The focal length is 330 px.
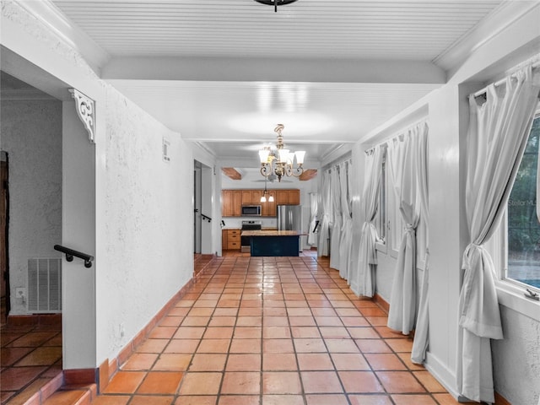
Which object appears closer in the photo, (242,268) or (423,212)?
(423,212)

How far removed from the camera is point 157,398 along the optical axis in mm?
2252

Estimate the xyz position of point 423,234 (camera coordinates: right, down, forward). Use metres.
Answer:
(1.44, 0.30, 3.13)

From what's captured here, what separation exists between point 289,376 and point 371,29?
244 cm

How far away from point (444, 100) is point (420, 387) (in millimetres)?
2103

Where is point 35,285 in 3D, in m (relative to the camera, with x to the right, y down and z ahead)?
(-2.20, 0.78, 3.11)

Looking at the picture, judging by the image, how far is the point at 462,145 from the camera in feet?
7.38

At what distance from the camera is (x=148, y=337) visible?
3234 millimetres

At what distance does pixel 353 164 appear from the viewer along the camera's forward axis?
5031mm

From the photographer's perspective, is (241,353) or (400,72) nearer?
(400,72)

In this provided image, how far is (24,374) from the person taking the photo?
2240mm

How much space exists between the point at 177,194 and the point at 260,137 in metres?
1.38

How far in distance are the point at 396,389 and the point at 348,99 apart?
229 cm

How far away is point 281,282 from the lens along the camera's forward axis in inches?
216

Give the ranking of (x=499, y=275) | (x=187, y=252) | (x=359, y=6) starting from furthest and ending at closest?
1. (x=187, y=252)
2. (x=499, y=275)
3. (x=359, y=6)

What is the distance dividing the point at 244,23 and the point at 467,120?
1.60 m

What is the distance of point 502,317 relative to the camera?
206 centimetres

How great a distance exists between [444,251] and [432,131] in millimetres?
943

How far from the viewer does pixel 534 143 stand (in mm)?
2004

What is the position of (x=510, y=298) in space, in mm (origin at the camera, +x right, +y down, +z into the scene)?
(1429, 568, 1971)

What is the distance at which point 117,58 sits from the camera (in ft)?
7.74

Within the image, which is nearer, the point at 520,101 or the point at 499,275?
the point at 520,101

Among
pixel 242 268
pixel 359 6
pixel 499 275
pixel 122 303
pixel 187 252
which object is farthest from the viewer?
pixel 242 268
